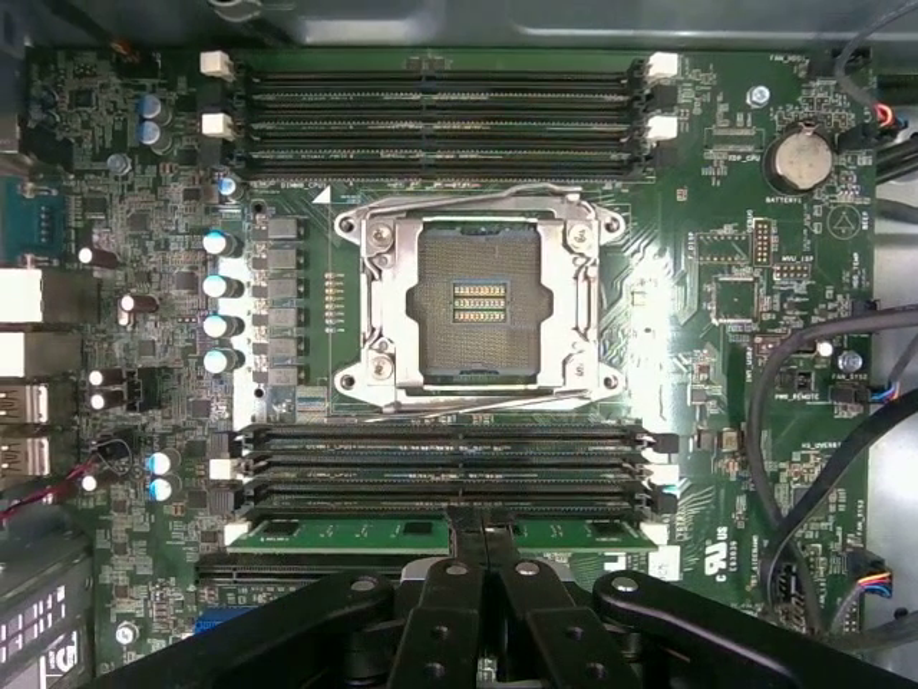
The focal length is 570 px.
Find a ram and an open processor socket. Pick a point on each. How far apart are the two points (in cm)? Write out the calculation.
Ram: pixel (343, 533), depth ≈ 19.2 cm
Open processor socket: pixel (478, 303), depth ≈ 20.2 cm
Difference in the image plane ≈ 9.1 cm
Depth difference = 20.2 − 19.2 = 1.0 cm
Distance = √(difference in the image plane² + depth difference²) = √(9.1² + 1.0²) = 9.2 cm
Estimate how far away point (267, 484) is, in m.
0.203
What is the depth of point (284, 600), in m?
0.093
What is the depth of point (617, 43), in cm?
19.9
